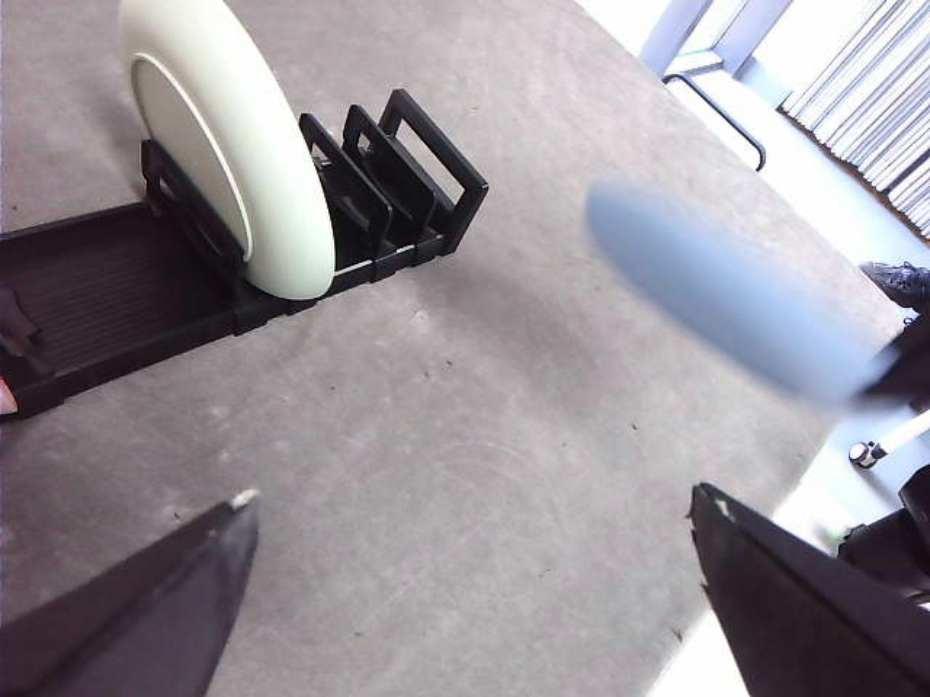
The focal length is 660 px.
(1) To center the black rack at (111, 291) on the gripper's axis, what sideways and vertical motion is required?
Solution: Left: 234 mm / down: 42 mm.
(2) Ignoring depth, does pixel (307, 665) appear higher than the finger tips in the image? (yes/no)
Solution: No.
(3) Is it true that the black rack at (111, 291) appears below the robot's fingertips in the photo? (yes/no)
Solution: No.
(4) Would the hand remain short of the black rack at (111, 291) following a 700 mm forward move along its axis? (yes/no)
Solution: No.
